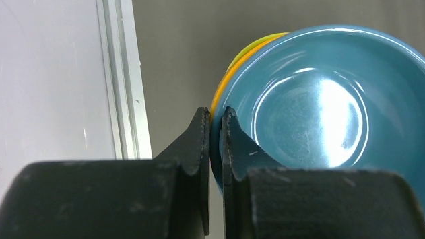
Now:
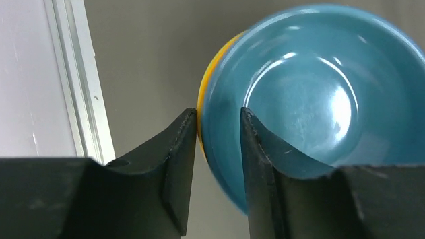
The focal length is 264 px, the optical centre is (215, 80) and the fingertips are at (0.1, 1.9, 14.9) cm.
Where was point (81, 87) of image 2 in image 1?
[125, 91]
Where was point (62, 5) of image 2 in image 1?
[115, 23]
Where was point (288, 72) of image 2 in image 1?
[300, 85]
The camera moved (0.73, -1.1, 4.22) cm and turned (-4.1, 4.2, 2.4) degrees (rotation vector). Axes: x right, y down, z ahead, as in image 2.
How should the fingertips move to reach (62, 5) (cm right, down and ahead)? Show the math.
In image 1: (115, 23)
Lens distortion: small
With the camera's turn undone = (115, 23) rotated by (4.1, -4.2, -2.4) degrees = (87, 6)
Parallax in x = 87 - 62 = 25 px
Pixels from centre = 87 - 215 = -128 px
Depth = (focal length * move right - pixels from centre * move ahead) / parallax = (264 * 0.73 - (-128) * 4.22) / 25 = (192.72 - (-540.16)) / 25 = 732.88 / 25 = 29.3 cm
Right of the camera ≈ -17.2 cm
Down from the camera ≈ -8.4 cm
Offset = (right, down, depth) - fingertips = (-17.2, -8.4, 29.3) - (0.1, 1.9, 14.9) = (-17.3, -10.3, 14.4) cm
Between the fingers? no
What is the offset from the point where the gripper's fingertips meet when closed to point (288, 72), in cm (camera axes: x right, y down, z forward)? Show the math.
In image 1: (300, 85)
Lens distortion: small
With the camera's turn undone = (300, 85) rotated by (4.1, -4.2, -2.4) degrees = (279, 63)
Parallax in x = 279 - 288 = -9 px, too small to triangulate
Estimated depth ≈ 15.7 cm
Right of the camera = (x - centre x) * depth / focal length = (288 - 215) * 15.7 / 264 = 4.3 cm
Down from the camera = (y - centre y) * depth / focal length = (72 - 80) * 15.7 / 264 = -0.5 cm
Offset = (right, down, depth) - fingertips = (4.3, -0.5, 15.7) - (0.1, 1.9, 14.9) = (4.2, -2.4, 0.8) cm
Between the fingers? no
